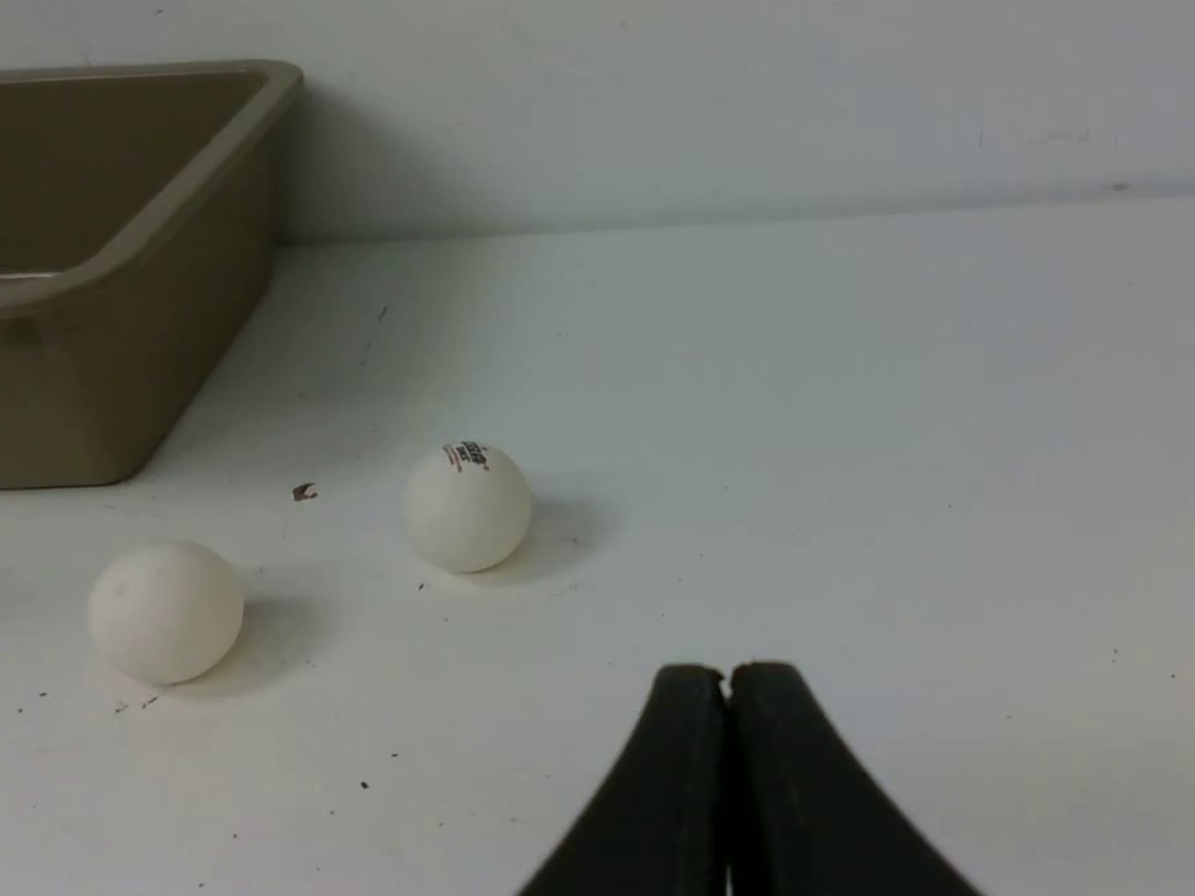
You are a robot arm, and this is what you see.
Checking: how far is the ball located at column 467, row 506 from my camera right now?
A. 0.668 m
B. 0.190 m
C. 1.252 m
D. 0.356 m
D. 0.356 m
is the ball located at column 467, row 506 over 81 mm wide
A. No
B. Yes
A. No
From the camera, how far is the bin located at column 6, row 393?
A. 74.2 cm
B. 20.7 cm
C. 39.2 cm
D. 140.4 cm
C. 39.2 cm
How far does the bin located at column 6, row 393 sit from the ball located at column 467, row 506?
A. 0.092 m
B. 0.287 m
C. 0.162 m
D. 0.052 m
C. 0.162 m
